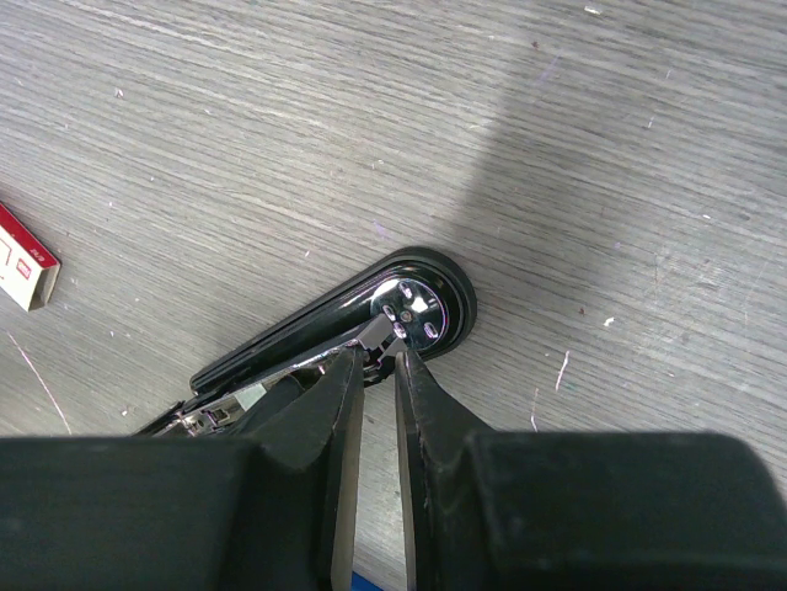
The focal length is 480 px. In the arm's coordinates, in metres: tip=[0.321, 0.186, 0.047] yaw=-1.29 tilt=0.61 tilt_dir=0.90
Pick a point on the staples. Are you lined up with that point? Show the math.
Staples: at (25, 259)
Where the gripper would land if it went straight down: (398, 336)
Error right in the picture ~ -0.213 m
Error up in the picture ~ -0.001 m
Picture right, in the arm's axes = (cos(yaw), sin(yaw)) = (cos(-1.29), sin(-1.29)) = (0.277, -0.961)
Picture up, in the arm's axes = (-sin(yaw), cos(yaw)) = (0.961, 0.277)
Move = error right * picture right + error up * picture up = -0.213 * (0.277, -0.961) + (-0.001) * (0.961, 0.277) = (-0.060, 0.204) m
Target = tip + move = (0.321, 0.186) + (-0.060, 0.204) = (0.261, 0.390) m
Distance to move = sqrt((-0.060)**2 + 0.204**2) = 0.213 m
Lined up (within 0.02 m)? 0.213 >= 0.02, so no
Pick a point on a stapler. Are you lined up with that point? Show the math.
Stapler: at (308, 333)
Where the gripper would land if it went straight down: (398, 336)
Error right in the picture ~ -0.044 m
Error up in the picture ~ -0.012 m
Picture right, in the arm's axes = (cos(yaw), sin(yaw)) = (cos(-1.29), sin(-1.29)) = (0.277, -0.961)
Picture up, in the arm's axes = (-sin(yaw), cos(yaw)) = (0.961, 0.277)
Move = error right * picture right + error up * picture up = -0.044 * (0.277, -0.961) + (-0.012) * (0.961, 0.277) = (-0.024, 0.039) m
Target = tip + move = (0.321, 0.186) + (-0.024, 0.039) = (0.297, 0.225) m
Distance to move = sqrt((-0.024)**2 + 0.039**2) = 0.046 m
Lined up (within 0.02 m)? 0.046 >= 0.02, so no
